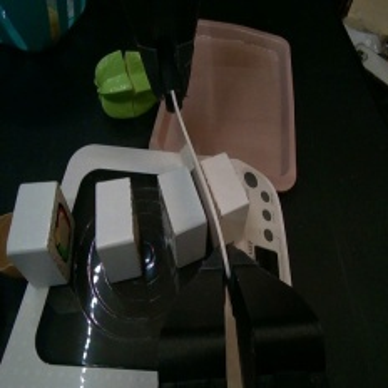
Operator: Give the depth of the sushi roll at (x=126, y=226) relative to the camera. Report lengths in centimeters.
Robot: Estimated at 14.9 centimeters.
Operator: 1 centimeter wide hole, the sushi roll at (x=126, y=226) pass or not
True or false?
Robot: False
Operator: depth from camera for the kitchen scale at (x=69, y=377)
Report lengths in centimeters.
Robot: About 14.9 centimeters.
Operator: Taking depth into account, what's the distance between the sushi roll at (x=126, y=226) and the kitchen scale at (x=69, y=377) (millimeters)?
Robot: The distance is about 73 millimeters.
